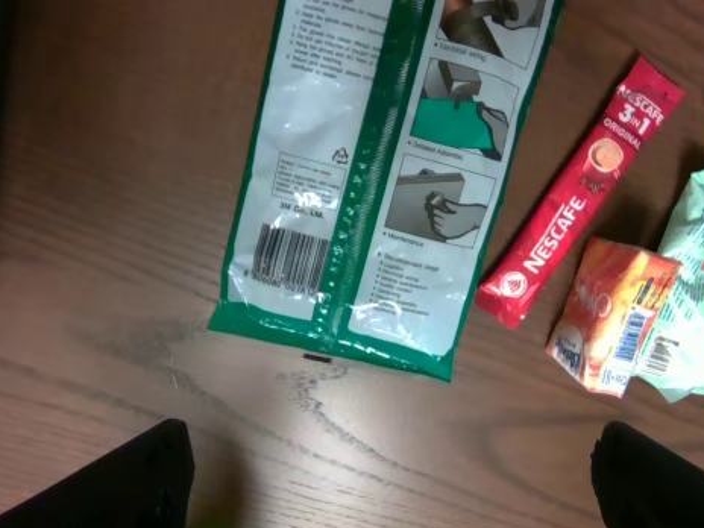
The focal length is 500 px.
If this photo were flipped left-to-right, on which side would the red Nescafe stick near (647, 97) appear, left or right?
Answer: left
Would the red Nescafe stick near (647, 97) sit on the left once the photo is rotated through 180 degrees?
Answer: yes
